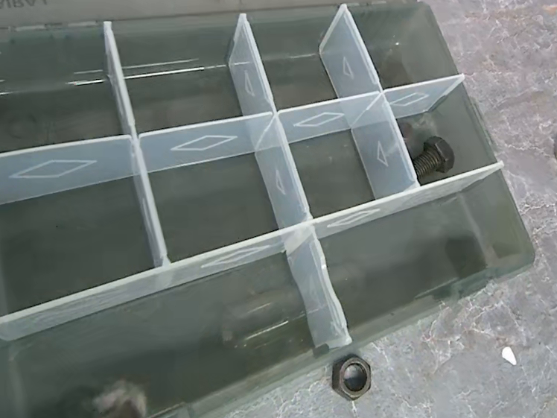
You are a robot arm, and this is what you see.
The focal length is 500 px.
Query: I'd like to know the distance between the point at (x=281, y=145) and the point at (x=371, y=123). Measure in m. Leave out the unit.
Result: 0.074
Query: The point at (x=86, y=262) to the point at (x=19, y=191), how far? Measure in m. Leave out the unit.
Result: 0.047
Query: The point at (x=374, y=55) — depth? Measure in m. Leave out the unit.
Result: 0.379
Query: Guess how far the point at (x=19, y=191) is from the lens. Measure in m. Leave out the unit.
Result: 0.284
